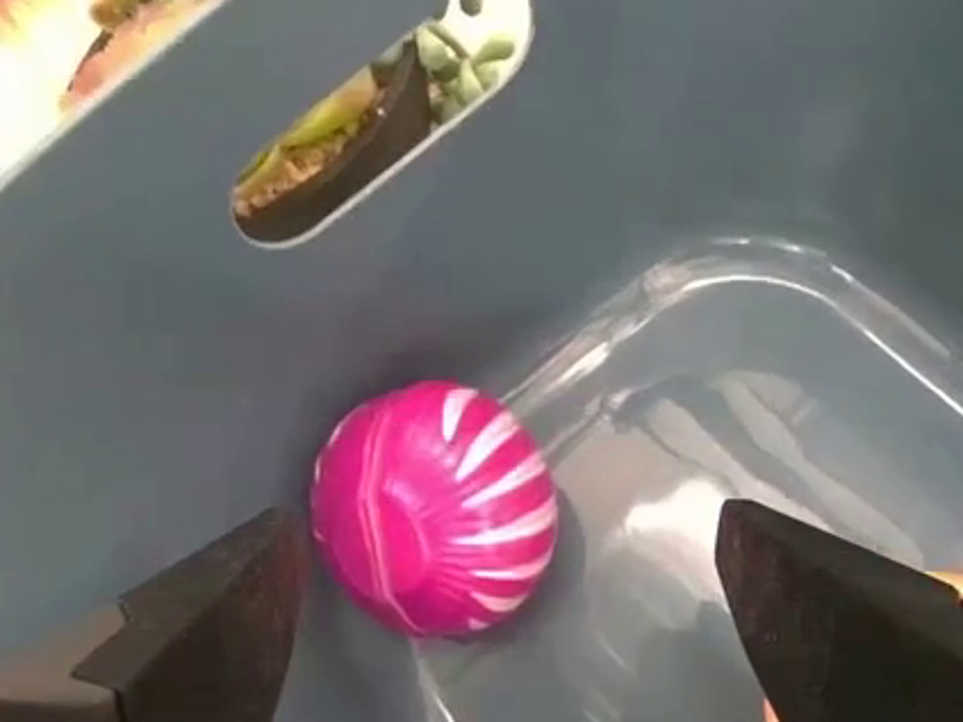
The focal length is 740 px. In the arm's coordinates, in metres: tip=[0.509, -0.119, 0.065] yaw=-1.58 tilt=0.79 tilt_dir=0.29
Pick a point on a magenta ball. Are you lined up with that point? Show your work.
Magenta ball: pixel (431, 477)
Going straight down, the gripper lands at: (555, 573)
Gap right in the image ≈ -0.021 m
Gap up in the image ≈ 0.017 m
Image right, in the arm's axes = (cos(yaw), sin(yaw)) = (cos(-1.58), sin(-1.58)) = (-0.009, -1.000)
Image up, in the arm's axes = (-sin(yaw), cos(yaw)) = (1.000, -0.009)
Move = gap right × image right + gap up × image up = -0.021 × (-0.009, -1.000) + 0.017 × (1.000, -0.009) = (0.017, 0.021) m
New position = tip + move = (0.509, -0.119) + (0.017, 0.021) = (0.526, -0.098) m
Distance to move = √(0.017² + 0.021²) = 0.027 m
Lined up (within 0.02 m)? 0.027 ≥ 0.02, so no
